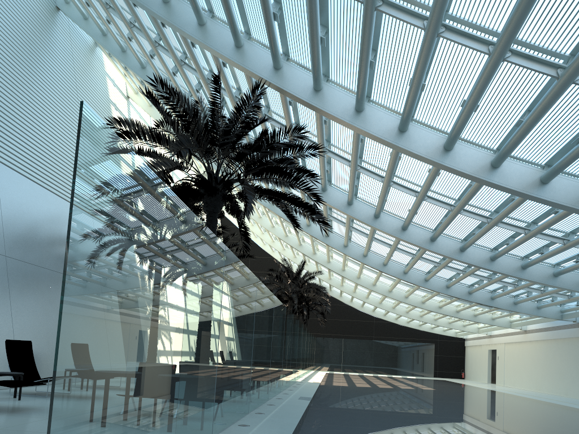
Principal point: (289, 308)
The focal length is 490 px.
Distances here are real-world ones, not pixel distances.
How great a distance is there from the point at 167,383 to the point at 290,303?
80.2ft

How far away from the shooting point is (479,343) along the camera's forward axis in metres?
35.2

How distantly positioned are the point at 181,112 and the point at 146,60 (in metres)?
9.38

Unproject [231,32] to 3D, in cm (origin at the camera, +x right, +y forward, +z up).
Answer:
(-115, 978, 548)

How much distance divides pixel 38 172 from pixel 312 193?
9.20 m

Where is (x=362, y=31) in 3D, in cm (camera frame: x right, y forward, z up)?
(111, 747, 420)

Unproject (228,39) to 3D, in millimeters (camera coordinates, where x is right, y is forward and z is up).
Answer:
(-1274, 10239, 5587)

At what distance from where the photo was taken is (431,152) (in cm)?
962

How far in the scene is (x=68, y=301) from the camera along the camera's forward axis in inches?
116

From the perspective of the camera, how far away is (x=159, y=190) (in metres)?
4.30

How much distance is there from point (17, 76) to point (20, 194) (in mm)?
3769

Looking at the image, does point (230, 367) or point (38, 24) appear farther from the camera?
point (38, 24)

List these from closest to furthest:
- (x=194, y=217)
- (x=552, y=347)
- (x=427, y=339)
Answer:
(x=194, y=217) → (x=552, y=347) → (x=427, y=339)

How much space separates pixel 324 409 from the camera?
11351 millimetres

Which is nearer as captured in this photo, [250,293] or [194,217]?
[194,217]

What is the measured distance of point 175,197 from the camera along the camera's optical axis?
4.72 metres

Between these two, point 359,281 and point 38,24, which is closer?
point 38,24

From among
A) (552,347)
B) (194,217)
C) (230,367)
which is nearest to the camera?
(194,217)

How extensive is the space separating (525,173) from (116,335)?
28.3ft

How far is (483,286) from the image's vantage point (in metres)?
19.2

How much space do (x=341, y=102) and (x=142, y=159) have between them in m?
16.9

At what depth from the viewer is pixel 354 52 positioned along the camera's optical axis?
874 cm

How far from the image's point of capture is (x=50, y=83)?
16091 millimetres
